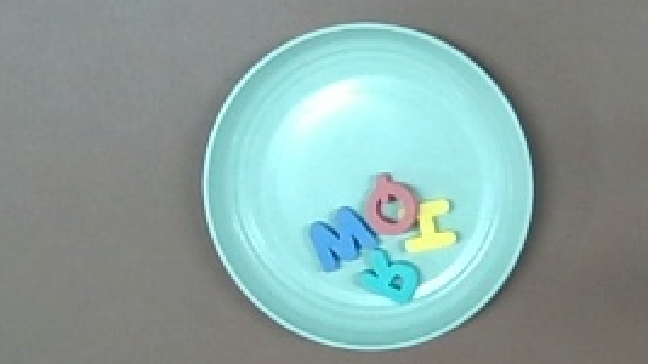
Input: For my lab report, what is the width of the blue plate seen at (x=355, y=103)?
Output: 19.8 cm
